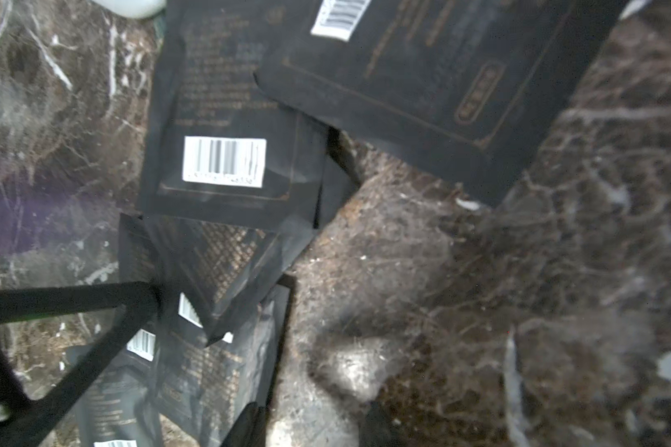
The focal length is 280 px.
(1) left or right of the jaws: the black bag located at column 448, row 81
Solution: Right.
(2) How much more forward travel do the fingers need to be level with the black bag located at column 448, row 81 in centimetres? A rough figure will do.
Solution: 2 centimeters.
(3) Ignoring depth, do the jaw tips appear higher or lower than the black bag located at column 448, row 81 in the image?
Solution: Lower.
